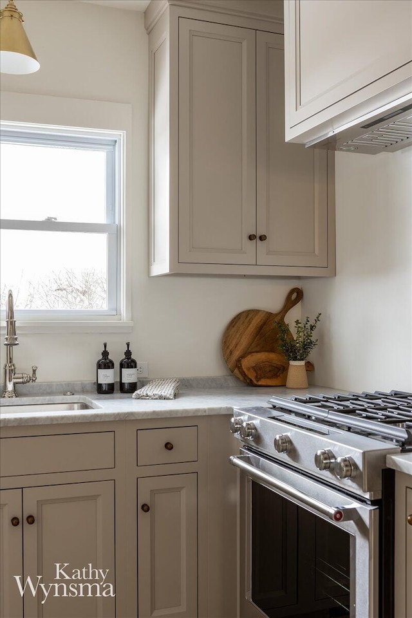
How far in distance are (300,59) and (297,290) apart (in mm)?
1180

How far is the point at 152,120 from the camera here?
2.67 meters

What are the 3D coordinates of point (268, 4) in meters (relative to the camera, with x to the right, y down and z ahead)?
(0.27, -1.32, 2.52)

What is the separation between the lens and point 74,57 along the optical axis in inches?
103

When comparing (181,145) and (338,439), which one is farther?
(181,145)

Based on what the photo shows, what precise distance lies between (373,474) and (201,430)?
2.79ft

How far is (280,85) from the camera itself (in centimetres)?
259

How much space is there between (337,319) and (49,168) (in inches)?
57.8

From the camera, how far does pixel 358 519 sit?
139cm

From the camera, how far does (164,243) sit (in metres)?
2.46

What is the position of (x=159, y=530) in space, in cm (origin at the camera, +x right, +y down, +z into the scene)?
(-16, 78, 205)

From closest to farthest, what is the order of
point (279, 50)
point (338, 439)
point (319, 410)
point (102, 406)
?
point (338, 439) → point (319, 410) → point (102, 406) → point (279, 50)

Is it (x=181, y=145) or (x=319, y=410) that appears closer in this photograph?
(x=319, y=410)

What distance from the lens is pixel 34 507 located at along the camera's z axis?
1.91 m

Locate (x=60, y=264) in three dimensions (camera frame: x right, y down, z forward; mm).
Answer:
(-660, -199, 2639)

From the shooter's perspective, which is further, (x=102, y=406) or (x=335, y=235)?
(x=335, y=235)

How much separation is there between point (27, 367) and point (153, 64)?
148cm

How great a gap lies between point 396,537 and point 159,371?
4.96 ft

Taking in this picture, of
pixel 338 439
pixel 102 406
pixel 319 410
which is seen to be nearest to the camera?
pixel 338 439

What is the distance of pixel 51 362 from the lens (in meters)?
2.55

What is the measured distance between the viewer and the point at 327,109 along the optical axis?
185 cm

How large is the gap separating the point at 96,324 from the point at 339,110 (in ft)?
4.51

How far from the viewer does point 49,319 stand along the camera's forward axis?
8.46ft
